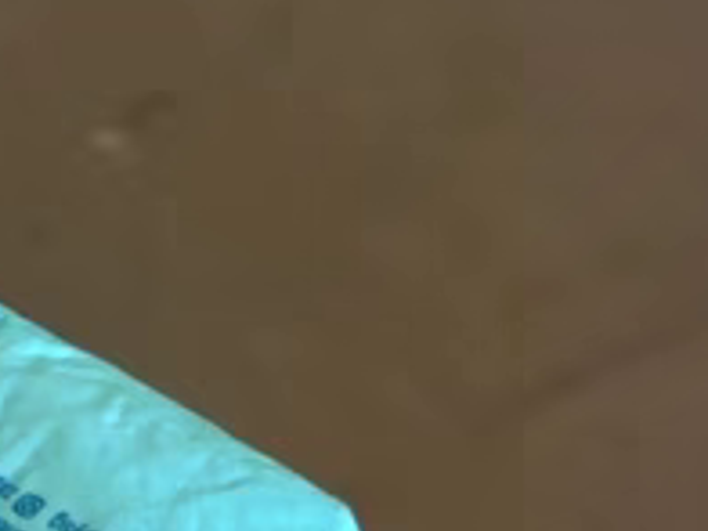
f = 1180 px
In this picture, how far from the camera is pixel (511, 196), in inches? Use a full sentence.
From the viewpoint of this photo, pixel (511, 196) is 9.3 in away.

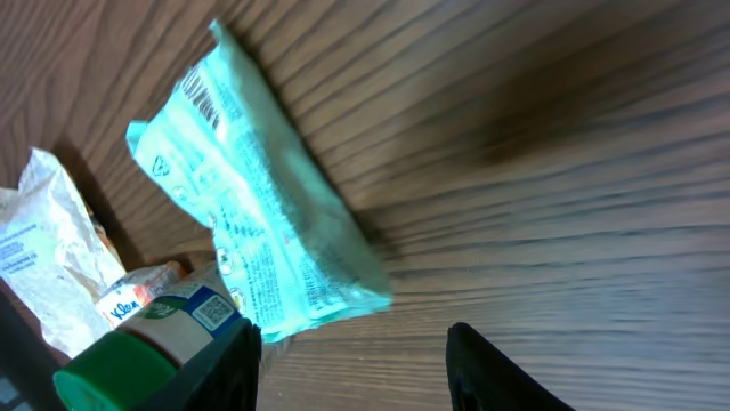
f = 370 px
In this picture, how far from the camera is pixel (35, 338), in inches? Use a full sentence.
From the viewpoint of this photo, pixel (35, 338) is 18.1 in away.

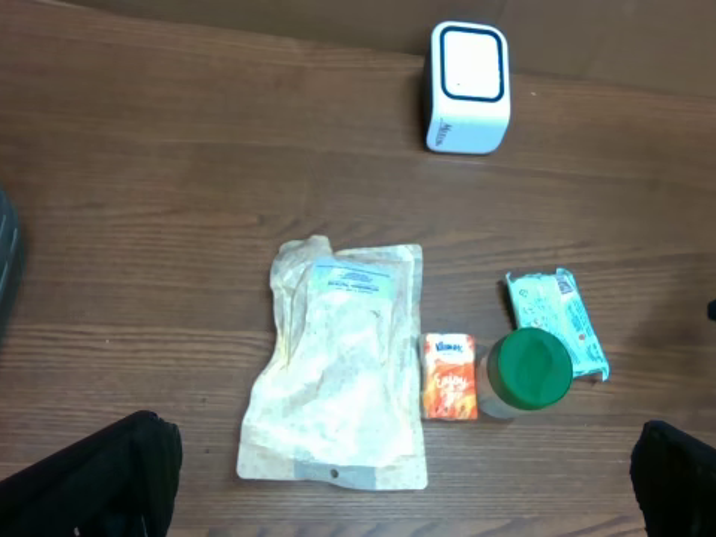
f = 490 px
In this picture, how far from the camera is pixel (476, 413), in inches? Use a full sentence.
From the viewpoint of this photo, pixel (476, 413) is 16.8 in away.

